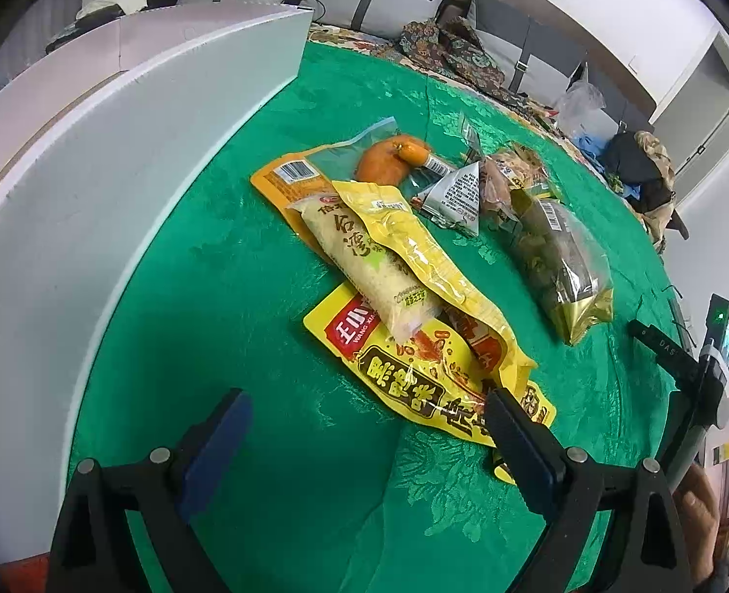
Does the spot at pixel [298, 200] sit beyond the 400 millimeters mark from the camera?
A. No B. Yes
A
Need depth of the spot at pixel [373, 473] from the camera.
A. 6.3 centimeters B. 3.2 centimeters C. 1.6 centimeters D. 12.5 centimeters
D
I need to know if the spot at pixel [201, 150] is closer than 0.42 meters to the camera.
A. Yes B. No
A
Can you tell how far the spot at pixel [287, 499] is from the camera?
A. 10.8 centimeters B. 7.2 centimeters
A
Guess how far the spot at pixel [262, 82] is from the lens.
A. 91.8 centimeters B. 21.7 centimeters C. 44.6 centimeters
B
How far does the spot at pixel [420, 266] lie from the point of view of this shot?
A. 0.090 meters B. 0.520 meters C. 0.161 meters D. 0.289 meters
C
